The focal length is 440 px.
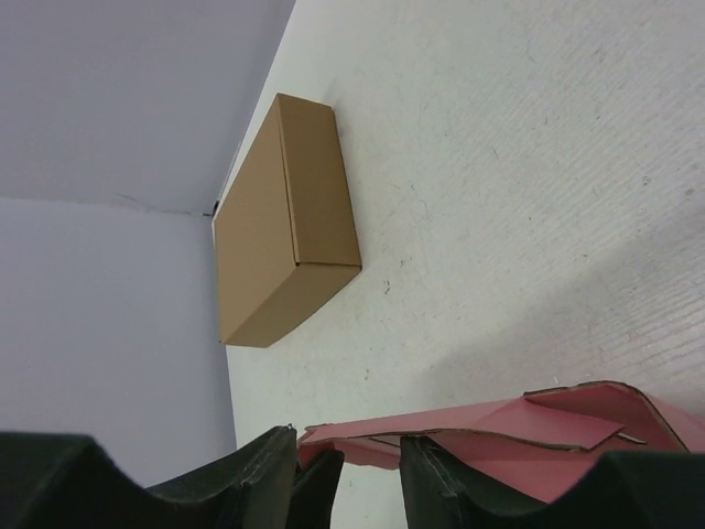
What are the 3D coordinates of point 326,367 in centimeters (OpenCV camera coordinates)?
(-2.4, 10.5, 43.6)

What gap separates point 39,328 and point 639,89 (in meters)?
0.779

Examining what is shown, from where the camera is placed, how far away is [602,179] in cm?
19.1

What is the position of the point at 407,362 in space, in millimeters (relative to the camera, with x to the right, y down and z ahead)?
(42, 73, 320)

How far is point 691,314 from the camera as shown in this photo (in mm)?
163

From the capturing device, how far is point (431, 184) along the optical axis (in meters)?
0.291

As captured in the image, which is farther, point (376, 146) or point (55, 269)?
point (55, 269)

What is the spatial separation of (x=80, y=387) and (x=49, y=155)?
0.347m

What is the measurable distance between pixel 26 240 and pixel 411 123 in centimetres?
68.8

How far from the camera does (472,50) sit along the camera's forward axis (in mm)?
255

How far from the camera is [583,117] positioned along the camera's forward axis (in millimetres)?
198

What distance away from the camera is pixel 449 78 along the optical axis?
0.272 m

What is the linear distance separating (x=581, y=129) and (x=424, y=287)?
14.0 centimetres

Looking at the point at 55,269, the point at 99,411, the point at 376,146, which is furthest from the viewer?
the point at 55,269

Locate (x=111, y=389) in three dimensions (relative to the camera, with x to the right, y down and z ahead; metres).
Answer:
(-0.366, 0.194, 0.661)

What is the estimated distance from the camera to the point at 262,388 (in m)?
0.596

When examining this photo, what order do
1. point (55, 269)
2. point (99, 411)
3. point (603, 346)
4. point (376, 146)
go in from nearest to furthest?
point (603, 346) < point (376, 146) < point (99, 411) < point (55, 269)

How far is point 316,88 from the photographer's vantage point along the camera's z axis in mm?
439

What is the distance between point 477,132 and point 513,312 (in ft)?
0.348

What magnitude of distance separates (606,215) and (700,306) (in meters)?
0.051

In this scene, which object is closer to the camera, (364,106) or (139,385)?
(364,106)

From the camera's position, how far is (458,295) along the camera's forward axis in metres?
0.272

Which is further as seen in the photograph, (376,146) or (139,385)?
(139,385)
